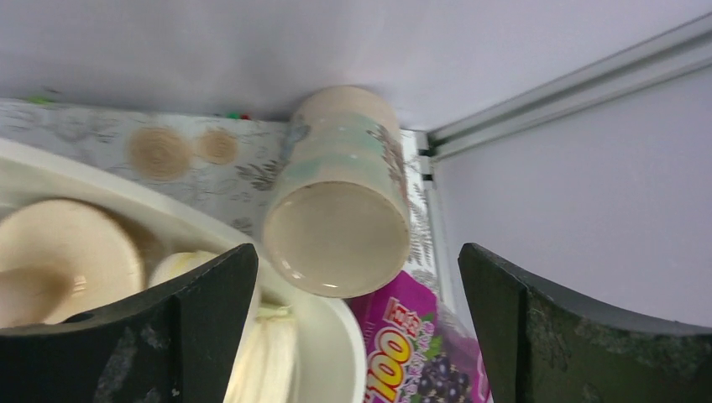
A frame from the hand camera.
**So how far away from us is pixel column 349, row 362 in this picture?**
230 mm.

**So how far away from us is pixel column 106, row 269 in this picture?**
181 mm.

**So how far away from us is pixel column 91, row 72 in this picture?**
209 mm.

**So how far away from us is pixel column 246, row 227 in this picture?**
277 mm.

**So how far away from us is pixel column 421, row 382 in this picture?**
250 mm.

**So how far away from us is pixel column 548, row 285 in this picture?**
97 mm.

